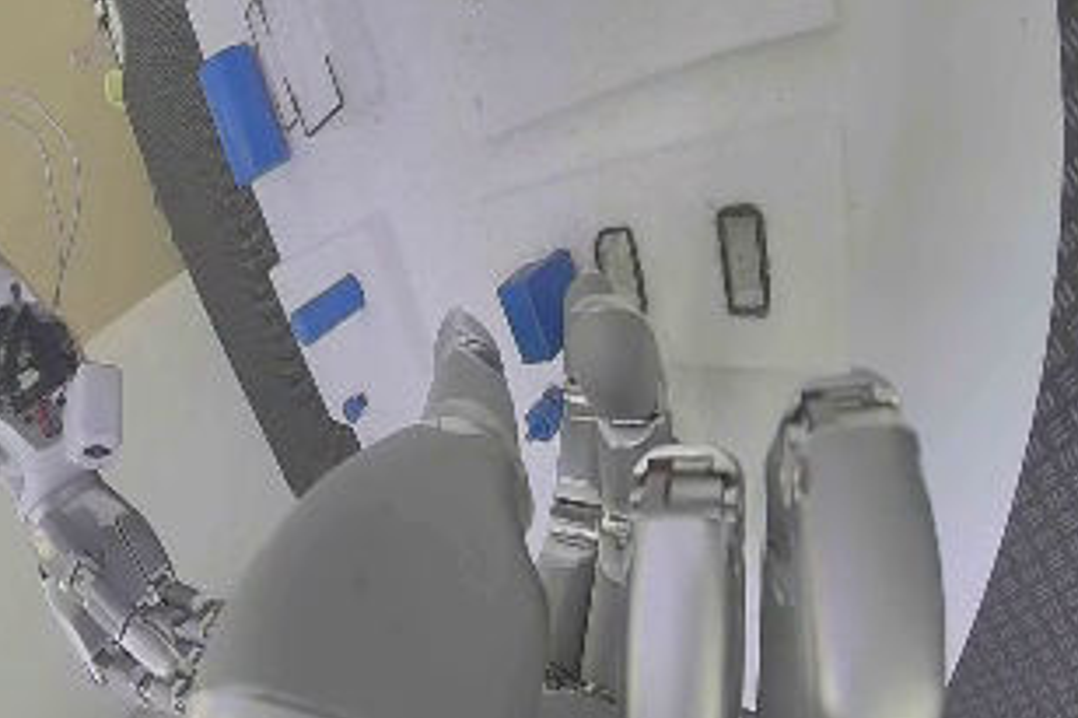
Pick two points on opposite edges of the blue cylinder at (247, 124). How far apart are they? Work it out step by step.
Physical span ≈ 6.1 cm
Endpoints: (222, 49), (263, 172)
Apparent span = √((263 - 222)² + (172 - 49)²) = 130 px
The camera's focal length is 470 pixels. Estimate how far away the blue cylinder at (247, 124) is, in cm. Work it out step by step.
Distance from the camera = focal length · physical span / apparent span = 470 · 6.1 / 130 = 22.1 cm
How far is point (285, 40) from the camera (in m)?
0.168
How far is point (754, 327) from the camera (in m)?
0.112
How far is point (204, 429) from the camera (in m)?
1.429
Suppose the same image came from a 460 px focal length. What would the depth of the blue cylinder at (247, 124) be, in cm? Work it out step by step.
Distance from the camera = focal length · physical span / apparent span = 460 · 6.1 / 130 = 21.6 cm
